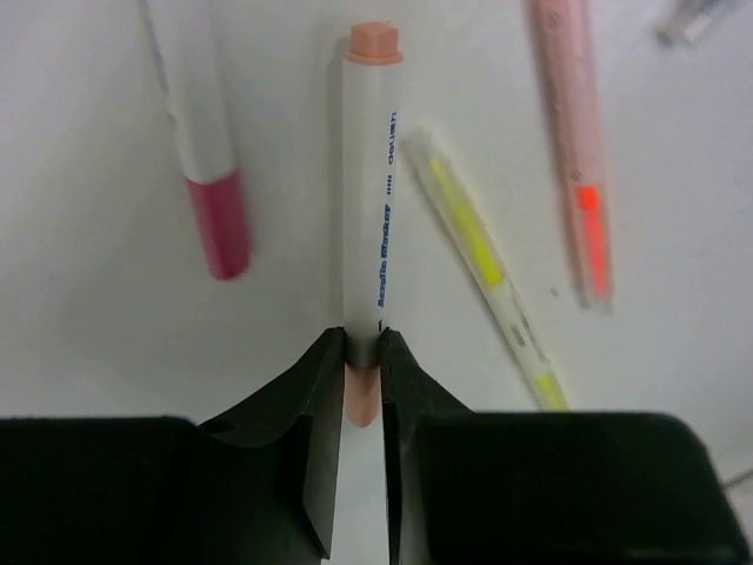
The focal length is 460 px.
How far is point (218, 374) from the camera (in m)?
0.166
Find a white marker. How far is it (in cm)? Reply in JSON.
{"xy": [372, 65], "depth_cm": 10.1}
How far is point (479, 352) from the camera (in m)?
0.171
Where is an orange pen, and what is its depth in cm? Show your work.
Location: (568, 52)
Endpoints: (560, 155), (601, 151)
Size in the image = sqrt((601 - 560)^2 + (155 - 151)^2) = 41 px
True size: about 1.1 cm
Depth = focal length * true size / size in the image = 460 * 1.1 / 41 = 12.3 cm
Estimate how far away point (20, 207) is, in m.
0.124
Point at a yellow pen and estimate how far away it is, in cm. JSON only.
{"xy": [445, 191], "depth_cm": 13.3}
